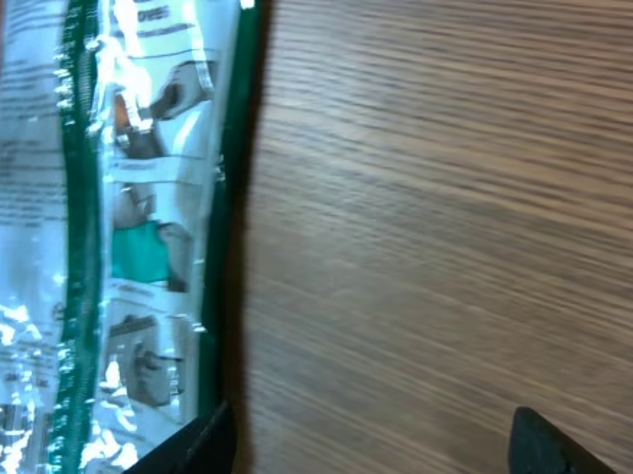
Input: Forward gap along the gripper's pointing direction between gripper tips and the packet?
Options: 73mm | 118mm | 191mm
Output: 118mm
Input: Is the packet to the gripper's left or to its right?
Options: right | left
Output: left
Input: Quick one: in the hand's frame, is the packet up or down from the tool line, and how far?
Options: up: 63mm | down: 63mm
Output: up: 63mm
